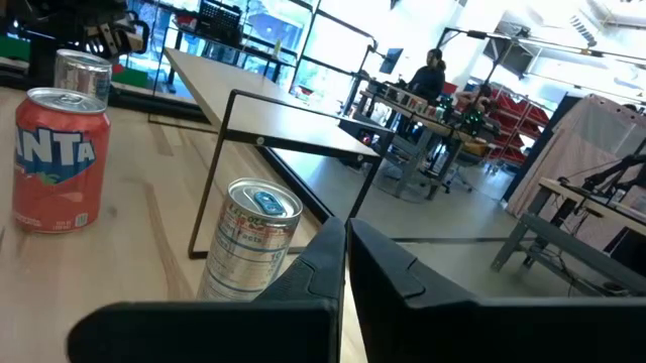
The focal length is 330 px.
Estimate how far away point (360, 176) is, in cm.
353.3
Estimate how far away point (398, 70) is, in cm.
441.5
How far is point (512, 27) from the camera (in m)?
4.31
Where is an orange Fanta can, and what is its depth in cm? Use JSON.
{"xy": [59, 161], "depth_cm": 27.0}
